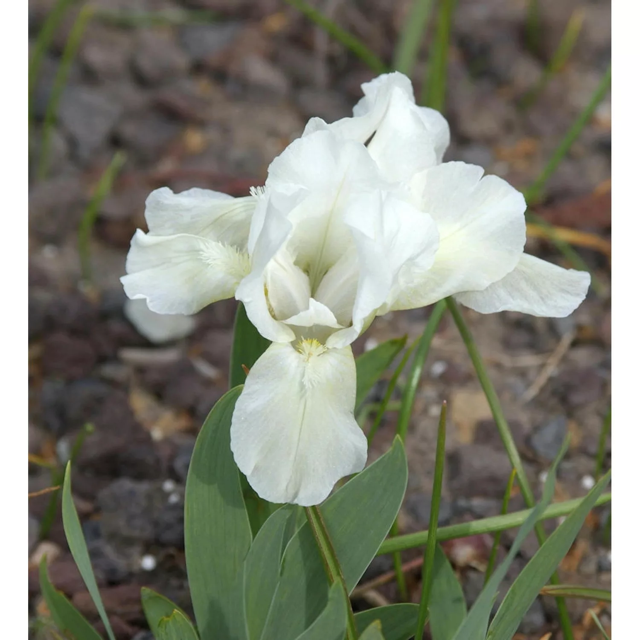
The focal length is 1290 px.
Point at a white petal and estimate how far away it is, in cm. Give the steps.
Position in the image: (298, 423)
Edges: (287, 501), (309, 343)
Size in the image = sqrt((309 - 287)**2 + (501 - 343)**2) = 160 px
True size ~ 2.9 cm
Distance = focal length * true size / size in the image = 1290 * 2.9 / 160 = 23.4 cm
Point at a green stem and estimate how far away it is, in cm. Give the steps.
Position in the image: (482, 525)
Edges: (378, 550), (610, 496)
Size in the image = sqrt((610 - 378)**2 + (550 - 496)**2) = 238 px
True size ~ 4.9 cm
Distance = focal length * true size / size in the image = 1290 * 4.9 / 238 = 26.6 cm
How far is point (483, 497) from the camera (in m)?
0.36
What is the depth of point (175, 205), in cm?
26.2
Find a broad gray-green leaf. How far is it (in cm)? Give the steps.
Position in the image: (244, 347)
Edges: (240, 384), (244, 305)
Size in the image = sqrt((244 - 240)**2 + (384 - 305)**2) = 79 px
True size ~ 1.7 cm
Distance = focal length * true size / size in the image = 1290 * 1.7 / 79 = 27.8 cm
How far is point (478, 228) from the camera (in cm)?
25.1
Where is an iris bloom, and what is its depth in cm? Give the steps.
Position in the image: (340, 271)
Edges: (231, 425), (474, 166)
Size in the image = sqrt((474 - 231)**2 + (425 - 166)**2) = 355 px
True size ~ 6.9 cm
Distance = focal length * true size / size in the image = 1290 * 6.9 / 355 = 25.1 cm
